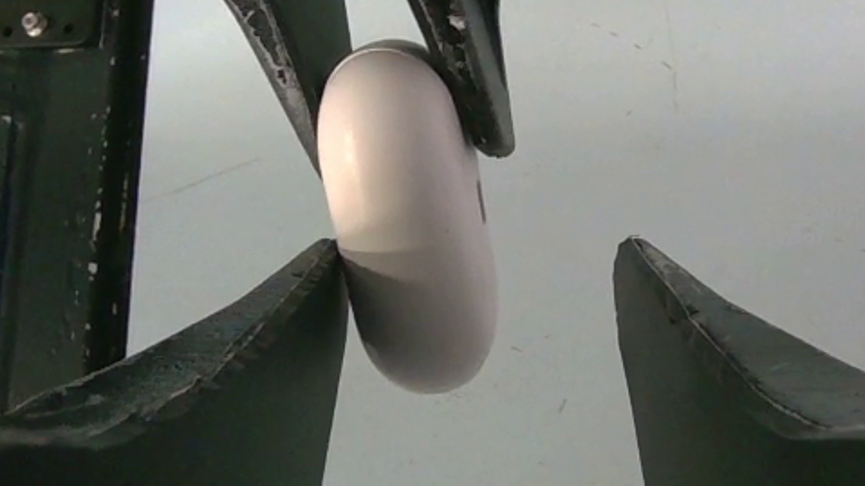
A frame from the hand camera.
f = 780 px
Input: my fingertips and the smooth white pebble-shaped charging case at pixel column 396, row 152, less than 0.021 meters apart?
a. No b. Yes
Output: a.
